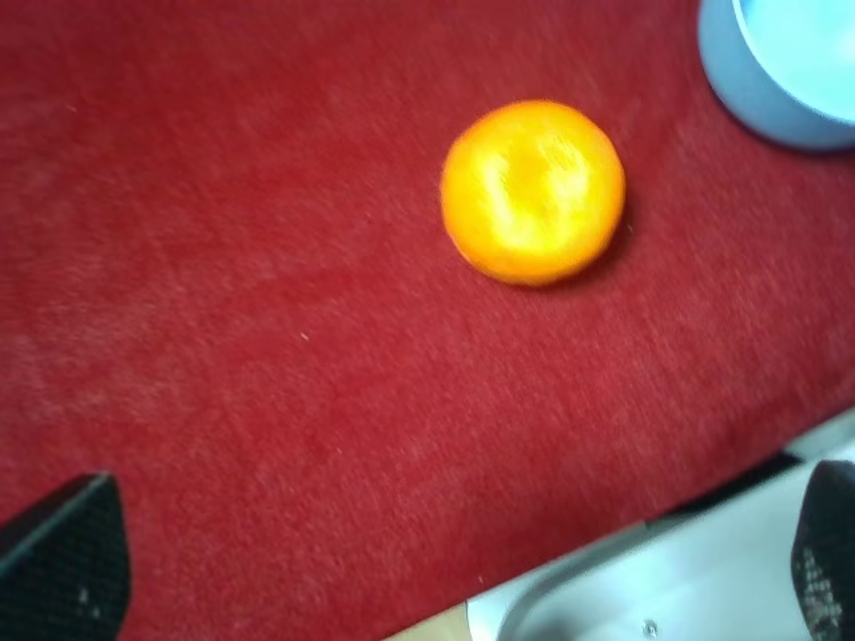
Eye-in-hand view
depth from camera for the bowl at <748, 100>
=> 34.9 cm
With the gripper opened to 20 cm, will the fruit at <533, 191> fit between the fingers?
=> yes
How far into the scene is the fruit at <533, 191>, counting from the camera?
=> 30.8 cm
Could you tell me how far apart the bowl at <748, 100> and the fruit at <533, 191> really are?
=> 11.4 cm
